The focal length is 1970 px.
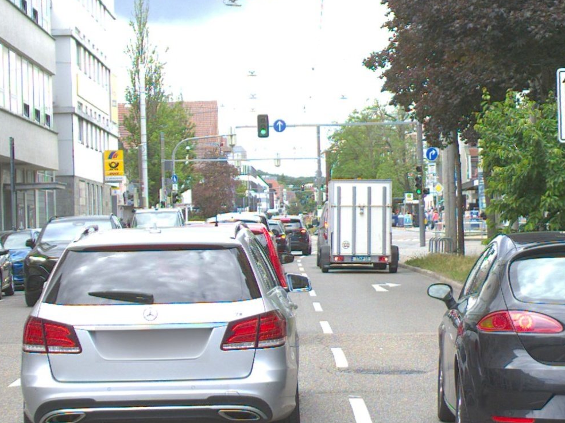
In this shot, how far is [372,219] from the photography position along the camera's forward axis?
52.1 m

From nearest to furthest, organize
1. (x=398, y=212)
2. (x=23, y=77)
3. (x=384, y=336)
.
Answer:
(x=384, y=336), (x=398, y=212), (x=23, y=77)

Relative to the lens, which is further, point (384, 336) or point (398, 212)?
point (398, 212)

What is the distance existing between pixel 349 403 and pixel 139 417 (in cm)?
438

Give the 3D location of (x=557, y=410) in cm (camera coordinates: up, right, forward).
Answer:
(-111, 155, 1106)

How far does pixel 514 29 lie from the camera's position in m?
37.8

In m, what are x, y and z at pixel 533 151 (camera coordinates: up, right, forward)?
(0.99, 4.16, 32.58)

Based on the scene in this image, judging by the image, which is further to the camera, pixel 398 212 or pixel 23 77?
pixel 23 77

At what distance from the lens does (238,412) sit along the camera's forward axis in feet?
39.7

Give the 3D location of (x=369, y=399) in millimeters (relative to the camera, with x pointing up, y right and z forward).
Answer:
(-1564, 729, 16455)

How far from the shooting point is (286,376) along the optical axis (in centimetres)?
1220

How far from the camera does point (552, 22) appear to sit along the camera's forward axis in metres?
37.7

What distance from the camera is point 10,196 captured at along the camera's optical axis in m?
70.0

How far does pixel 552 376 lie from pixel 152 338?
2.60 metres

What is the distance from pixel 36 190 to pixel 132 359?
65.1m

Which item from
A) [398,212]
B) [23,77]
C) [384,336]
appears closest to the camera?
[384,336]

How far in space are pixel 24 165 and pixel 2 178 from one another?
18.6ft

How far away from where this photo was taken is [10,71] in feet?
216

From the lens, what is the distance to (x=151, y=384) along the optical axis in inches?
478

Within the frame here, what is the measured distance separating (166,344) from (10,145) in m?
52.9

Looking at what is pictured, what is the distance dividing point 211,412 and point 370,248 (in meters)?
40.1

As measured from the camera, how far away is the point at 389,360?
67.4 feet
